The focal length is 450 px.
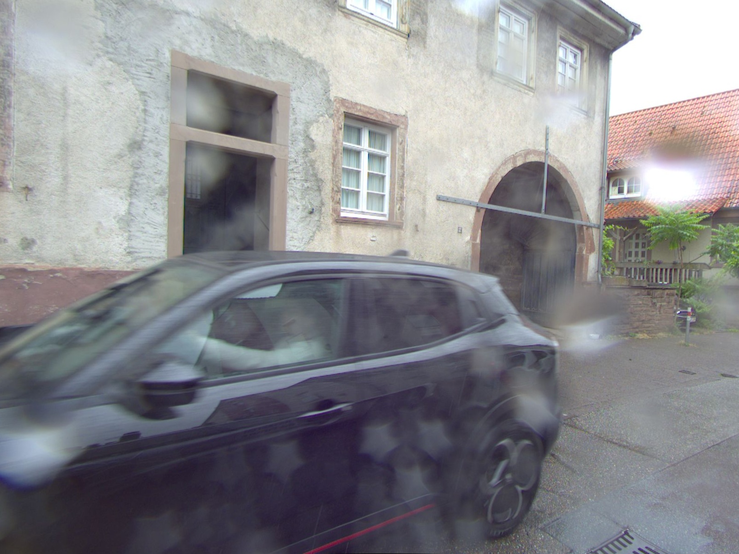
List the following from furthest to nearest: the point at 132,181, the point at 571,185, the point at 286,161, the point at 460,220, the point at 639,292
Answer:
the point at 639,292, the point at 571,185, the point at 460,220, the point at 286,161, the point at 132,181

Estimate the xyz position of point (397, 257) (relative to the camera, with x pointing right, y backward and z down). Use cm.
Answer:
(46, -740, -31)

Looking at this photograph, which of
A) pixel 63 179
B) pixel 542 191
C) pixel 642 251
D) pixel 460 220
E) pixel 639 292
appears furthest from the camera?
pixel 642 251

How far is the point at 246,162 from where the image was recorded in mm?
7728

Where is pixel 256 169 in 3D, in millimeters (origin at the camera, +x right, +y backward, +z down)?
(-1898, -7737, -1744)

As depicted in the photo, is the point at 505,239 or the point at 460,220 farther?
the point at 505,239

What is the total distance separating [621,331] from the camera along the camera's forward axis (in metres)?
11.4

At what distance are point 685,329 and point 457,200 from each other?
9.24m

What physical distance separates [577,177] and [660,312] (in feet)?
15.7

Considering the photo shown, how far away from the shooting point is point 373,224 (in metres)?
7.12

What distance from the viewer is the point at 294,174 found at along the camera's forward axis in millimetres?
6285

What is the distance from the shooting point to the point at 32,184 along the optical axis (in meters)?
4.67

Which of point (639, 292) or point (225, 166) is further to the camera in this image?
point (639, 292)

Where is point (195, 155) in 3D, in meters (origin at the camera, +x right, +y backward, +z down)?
(-2.79, -7.43, -1.88)

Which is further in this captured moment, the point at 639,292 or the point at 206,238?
the point at 639,292

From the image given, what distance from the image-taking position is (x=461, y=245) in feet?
27.1

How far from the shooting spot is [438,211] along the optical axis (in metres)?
7.90

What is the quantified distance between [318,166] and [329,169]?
19 cm

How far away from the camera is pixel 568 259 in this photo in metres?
10.9

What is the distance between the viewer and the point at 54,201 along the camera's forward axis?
15.6 ft

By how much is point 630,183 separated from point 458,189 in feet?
52.4

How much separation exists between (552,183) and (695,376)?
18.3 feet

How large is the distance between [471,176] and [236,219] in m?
4.24
